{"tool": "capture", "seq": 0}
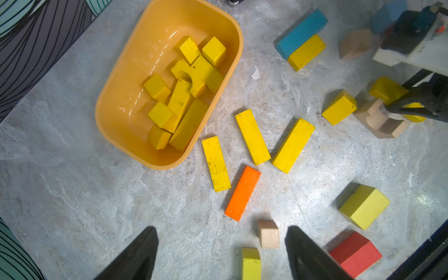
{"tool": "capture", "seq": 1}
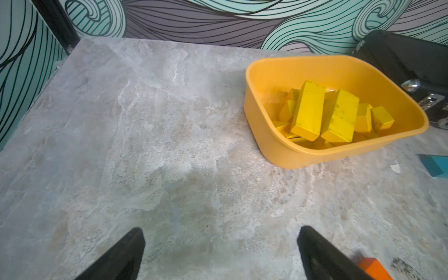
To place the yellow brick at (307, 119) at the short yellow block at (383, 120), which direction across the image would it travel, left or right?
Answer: right
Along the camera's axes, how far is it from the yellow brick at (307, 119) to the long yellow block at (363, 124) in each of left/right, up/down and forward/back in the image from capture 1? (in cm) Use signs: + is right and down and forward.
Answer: +9.7, +0.3, +3.2
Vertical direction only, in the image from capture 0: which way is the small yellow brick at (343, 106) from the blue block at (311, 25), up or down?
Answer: down
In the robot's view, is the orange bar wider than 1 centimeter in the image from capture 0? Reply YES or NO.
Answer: YES
